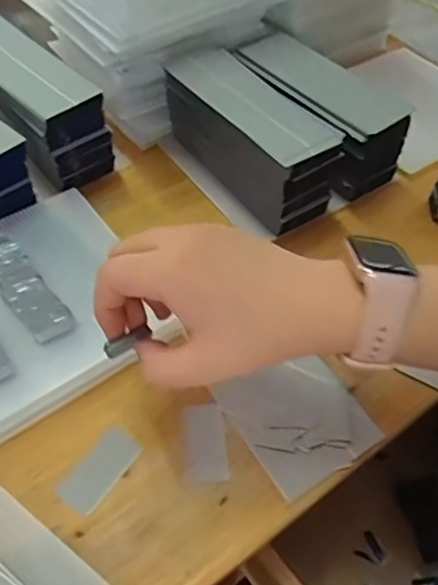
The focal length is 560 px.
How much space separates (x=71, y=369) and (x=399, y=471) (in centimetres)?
31.1

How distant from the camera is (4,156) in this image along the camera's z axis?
41.6 cm

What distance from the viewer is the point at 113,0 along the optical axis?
425mm

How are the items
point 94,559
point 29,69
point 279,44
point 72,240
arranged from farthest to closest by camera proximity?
1. point 279,44
2. point 29,69
3. point 72,240
4. point 94,559

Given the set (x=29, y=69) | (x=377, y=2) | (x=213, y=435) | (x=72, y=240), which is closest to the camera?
(x=213, y=435)

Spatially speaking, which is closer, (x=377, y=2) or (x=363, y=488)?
(x=363, y=488)

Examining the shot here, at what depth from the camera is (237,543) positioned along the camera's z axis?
1.021ft

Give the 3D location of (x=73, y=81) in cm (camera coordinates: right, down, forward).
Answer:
(-11.5, -16.6, 44.7)

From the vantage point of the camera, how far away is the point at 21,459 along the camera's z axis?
0.33m

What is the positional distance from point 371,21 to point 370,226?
26.9 cm

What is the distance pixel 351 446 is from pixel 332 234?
0.620 ft

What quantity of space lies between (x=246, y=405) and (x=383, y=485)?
21.2 centimetres

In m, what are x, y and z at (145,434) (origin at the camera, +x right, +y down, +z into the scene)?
(-0.046, 0.088, 0.343)

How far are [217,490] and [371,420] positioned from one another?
0.11 m

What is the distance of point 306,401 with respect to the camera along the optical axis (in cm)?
35.9

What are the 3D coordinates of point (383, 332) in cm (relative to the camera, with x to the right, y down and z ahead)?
(8.0, 1.9, 26.7)

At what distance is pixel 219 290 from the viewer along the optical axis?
266mm

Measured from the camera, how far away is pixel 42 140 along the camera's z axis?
0.44 m

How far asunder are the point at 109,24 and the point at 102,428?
30.4cm

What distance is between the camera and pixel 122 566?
297 mm

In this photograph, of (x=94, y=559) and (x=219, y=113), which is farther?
(x=219, y=113)

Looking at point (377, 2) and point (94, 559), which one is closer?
point (94, 559)

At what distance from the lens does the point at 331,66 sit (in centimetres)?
48.5
